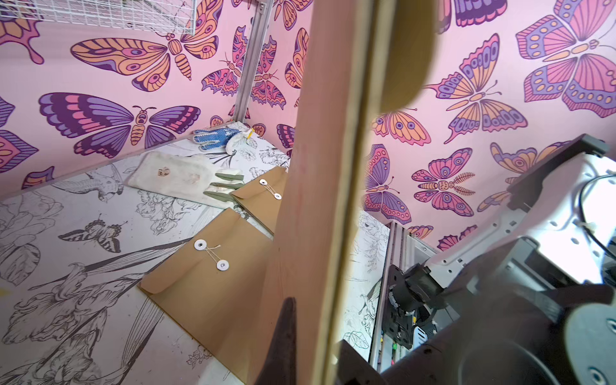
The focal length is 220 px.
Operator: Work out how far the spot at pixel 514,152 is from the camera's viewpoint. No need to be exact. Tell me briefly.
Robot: The spot at pixel 514,152 sits about 59 cm away.
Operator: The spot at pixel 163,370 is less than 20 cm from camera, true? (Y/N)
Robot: N
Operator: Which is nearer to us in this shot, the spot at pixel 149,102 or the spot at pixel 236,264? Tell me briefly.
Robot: It's the spot at pixel 236,264.
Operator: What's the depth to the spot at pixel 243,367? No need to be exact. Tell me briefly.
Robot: 35 cm, roughly.
